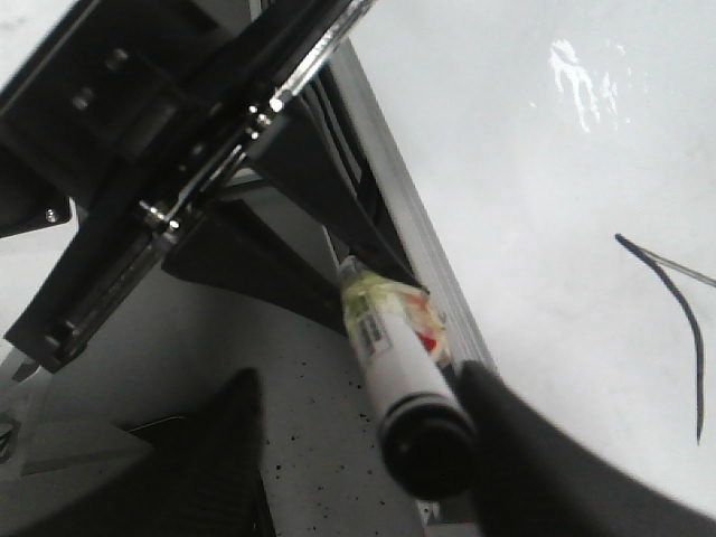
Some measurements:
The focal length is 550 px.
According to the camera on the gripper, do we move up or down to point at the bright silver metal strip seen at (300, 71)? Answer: Shift up, then it points at the bright silver metal strip seen at (300, 71).
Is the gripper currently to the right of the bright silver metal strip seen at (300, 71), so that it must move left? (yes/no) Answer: yes
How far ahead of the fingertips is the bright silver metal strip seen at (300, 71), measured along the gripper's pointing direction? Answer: Estimated 60 millimetres.
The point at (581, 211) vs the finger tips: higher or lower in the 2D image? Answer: The point at (581, 211) is higher in the 2D image.
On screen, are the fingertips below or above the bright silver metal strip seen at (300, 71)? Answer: The fingertips appear below the bright silver metal strip seen at (300, 71) in the picture.
